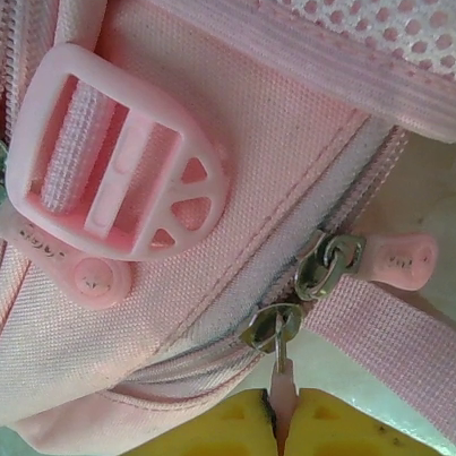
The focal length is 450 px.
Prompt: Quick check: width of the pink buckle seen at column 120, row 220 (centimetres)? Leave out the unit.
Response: 3.9

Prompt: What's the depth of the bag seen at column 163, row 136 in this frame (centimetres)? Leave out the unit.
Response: 7.4

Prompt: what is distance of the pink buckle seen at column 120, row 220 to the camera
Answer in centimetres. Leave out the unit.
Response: 8.2

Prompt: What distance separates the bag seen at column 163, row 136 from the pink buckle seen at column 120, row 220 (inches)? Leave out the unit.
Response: 0.7

